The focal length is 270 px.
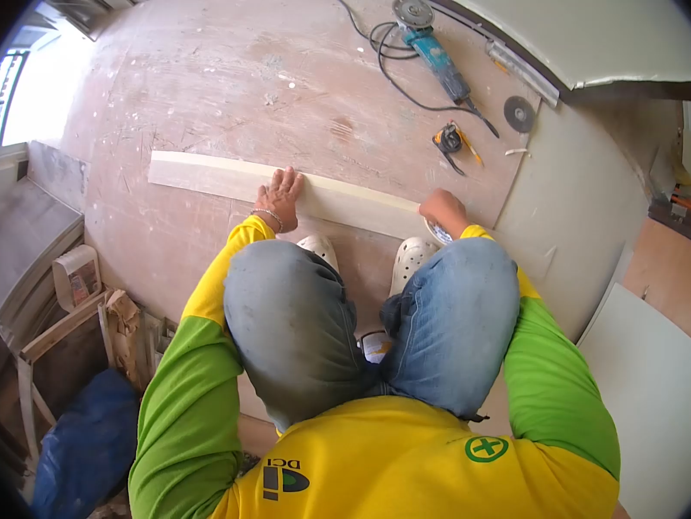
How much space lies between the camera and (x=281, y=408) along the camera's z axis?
30.2 cm

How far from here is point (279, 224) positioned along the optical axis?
0.45 m

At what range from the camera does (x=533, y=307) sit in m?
0.27

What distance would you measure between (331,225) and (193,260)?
1.243 feet

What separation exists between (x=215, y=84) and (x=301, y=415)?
0.71m

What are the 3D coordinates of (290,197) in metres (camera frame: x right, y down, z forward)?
(-0.111, -0.124, 0.519)

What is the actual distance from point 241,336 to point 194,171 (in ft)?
1.63

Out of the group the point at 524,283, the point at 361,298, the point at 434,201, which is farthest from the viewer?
the point at 361,298

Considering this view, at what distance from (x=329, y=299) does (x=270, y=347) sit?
0.260 feet

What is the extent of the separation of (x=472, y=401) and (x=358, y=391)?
159mm

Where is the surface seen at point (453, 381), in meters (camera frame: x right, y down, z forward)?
(0.127, 0.147, 0.278)

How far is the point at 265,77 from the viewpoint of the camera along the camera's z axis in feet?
1.65

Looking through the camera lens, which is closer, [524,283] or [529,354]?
[529,354]

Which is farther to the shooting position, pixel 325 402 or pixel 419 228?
pixel 419 228

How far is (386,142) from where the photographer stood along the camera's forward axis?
1.848 ft

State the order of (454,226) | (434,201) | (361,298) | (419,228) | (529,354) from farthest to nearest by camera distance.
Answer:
(361,298) > (419,228) > (434,201) > (454,226) > (529,354)

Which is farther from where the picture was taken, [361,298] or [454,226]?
[361,298]

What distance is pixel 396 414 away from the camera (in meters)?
0.28

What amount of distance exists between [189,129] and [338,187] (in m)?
0.42

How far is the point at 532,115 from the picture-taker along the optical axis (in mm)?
525

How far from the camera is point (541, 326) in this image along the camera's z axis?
0.837 feet

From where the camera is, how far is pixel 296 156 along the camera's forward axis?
1.872ft

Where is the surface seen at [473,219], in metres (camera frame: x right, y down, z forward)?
(0.331, -0.105, 0.632)
